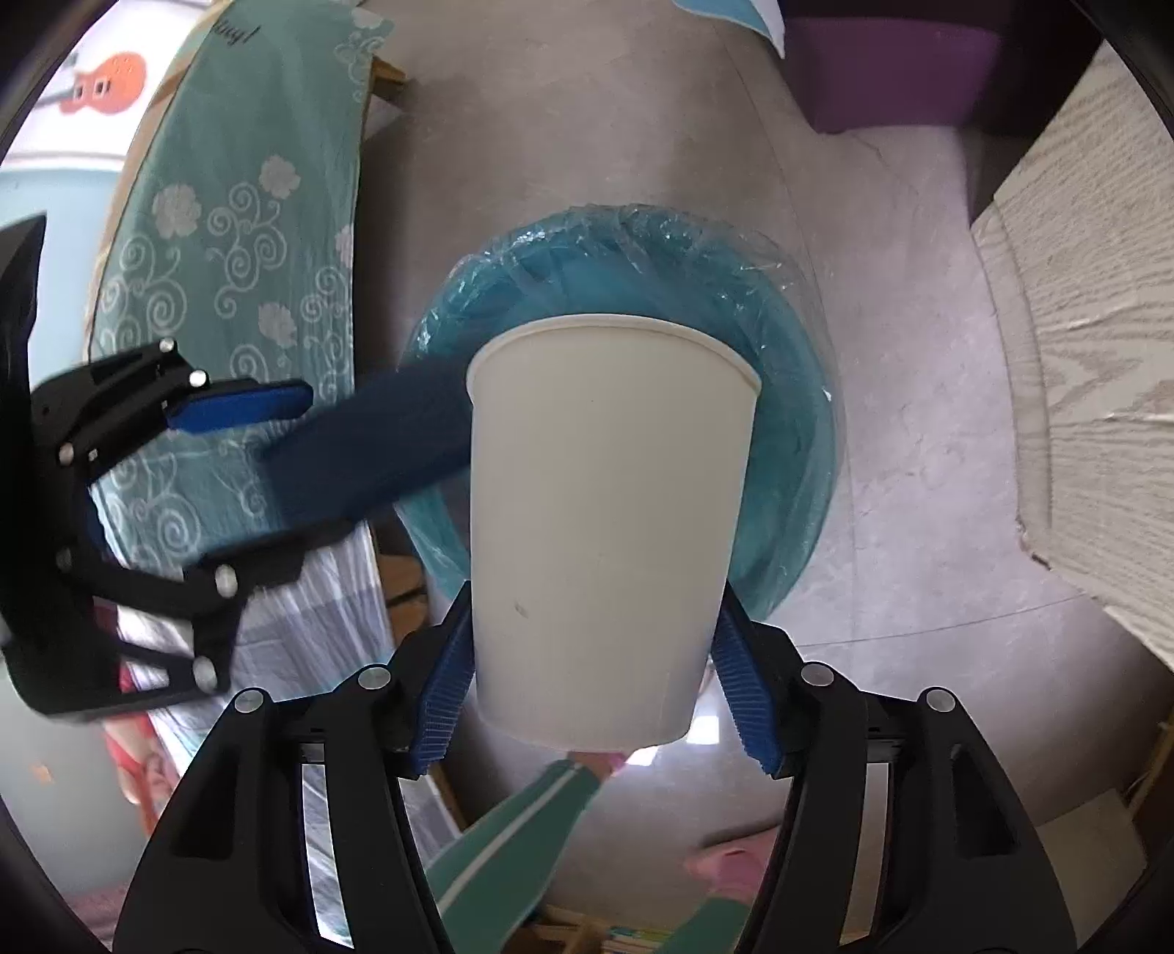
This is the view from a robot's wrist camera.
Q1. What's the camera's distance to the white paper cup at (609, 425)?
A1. Depth: 3.1 inches.

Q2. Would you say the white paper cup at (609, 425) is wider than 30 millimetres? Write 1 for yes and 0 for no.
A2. 1

